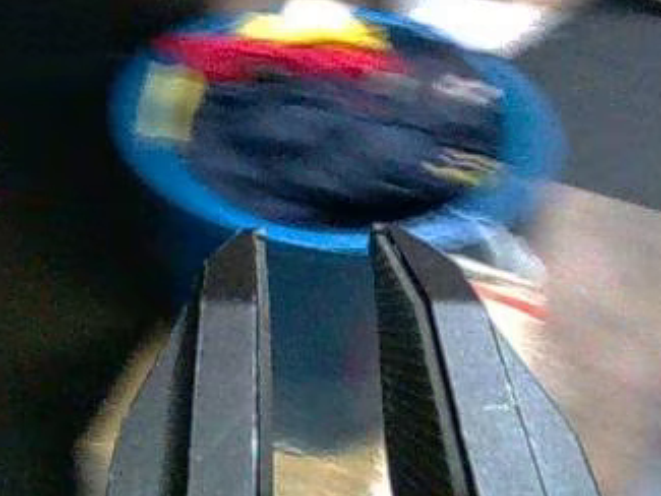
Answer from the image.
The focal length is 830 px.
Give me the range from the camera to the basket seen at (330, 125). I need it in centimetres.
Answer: 60.2 cm
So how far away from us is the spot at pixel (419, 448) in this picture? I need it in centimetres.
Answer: 8.4 cm
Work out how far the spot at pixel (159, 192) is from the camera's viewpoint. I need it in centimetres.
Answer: 57.0 cm
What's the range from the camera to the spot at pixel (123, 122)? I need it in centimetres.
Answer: 60.2 cm
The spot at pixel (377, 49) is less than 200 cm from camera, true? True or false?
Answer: True
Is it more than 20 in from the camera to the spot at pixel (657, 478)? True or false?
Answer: True
